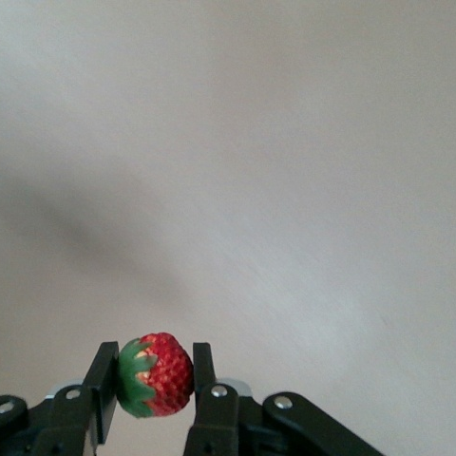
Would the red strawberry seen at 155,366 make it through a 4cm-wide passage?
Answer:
Yes.
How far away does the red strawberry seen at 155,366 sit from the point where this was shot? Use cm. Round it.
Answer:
13
